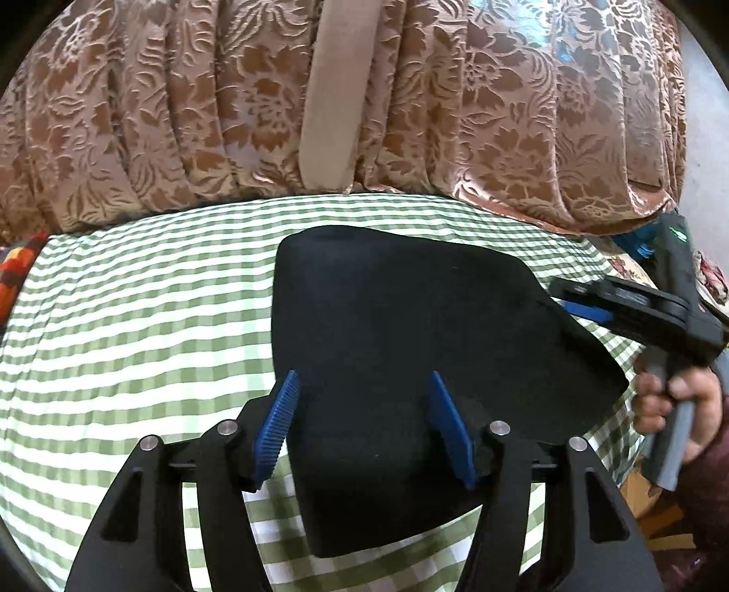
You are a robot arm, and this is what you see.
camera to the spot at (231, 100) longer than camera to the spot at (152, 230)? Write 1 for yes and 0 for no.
0
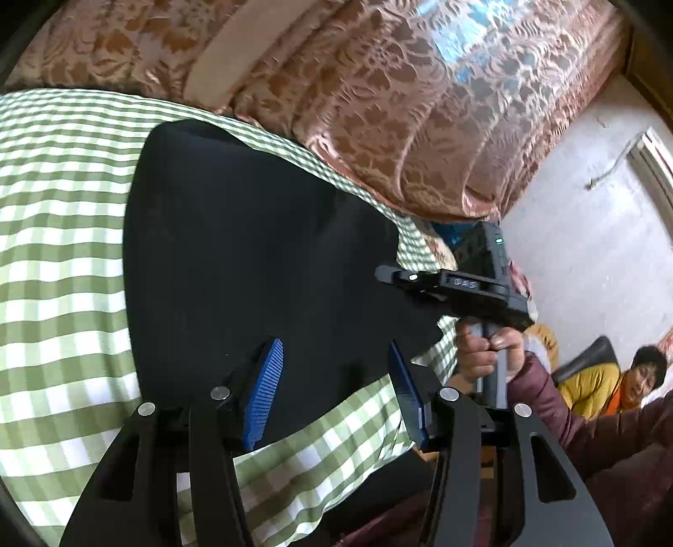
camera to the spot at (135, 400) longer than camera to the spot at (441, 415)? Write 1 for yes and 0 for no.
1
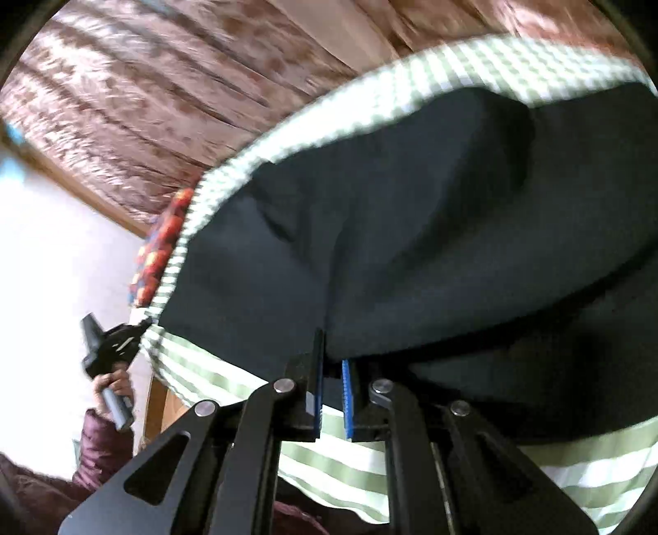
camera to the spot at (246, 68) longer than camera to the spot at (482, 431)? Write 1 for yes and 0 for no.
1
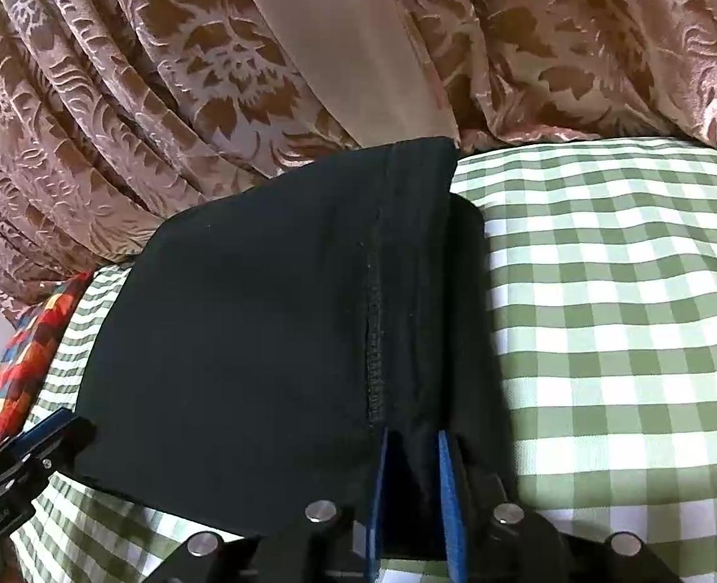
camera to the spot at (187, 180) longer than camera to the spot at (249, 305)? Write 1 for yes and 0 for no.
1
